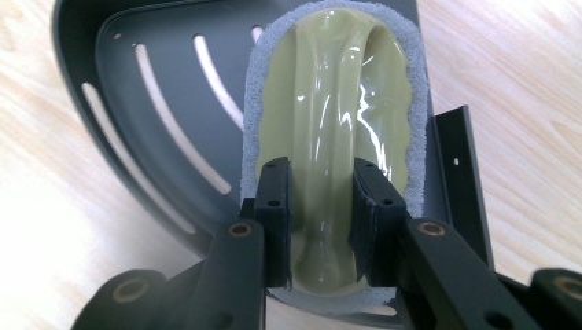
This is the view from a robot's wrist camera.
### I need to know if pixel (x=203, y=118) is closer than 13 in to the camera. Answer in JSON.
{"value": true}

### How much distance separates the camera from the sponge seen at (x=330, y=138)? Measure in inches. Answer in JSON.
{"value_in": 3.6}

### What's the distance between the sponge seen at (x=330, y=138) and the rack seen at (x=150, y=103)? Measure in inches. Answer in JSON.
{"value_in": 6.2}

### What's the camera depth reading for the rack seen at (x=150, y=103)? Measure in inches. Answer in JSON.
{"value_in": 7.9}

